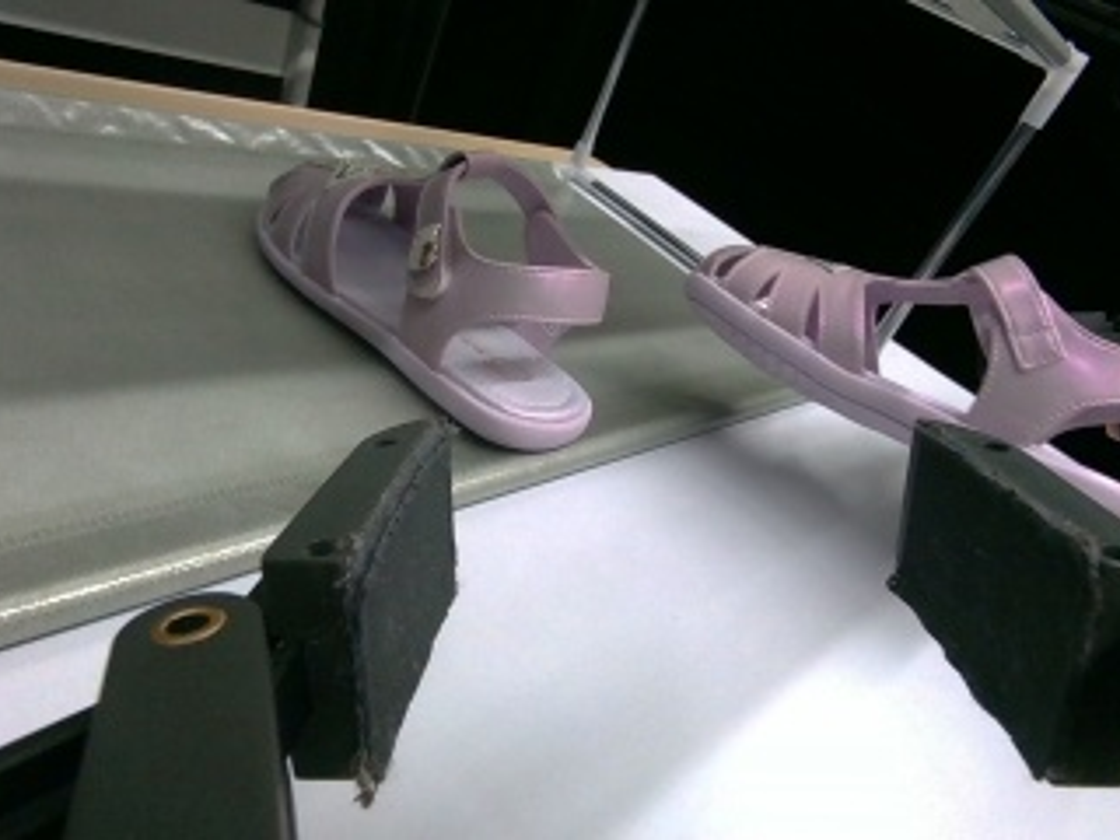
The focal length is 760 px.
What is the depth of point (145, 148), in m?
0.324
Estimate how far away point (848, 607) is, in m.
0.271
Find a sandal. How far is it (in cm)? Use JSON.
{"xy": [460, 313], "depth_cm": 23.7}
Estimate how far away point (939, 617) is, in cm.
10.2
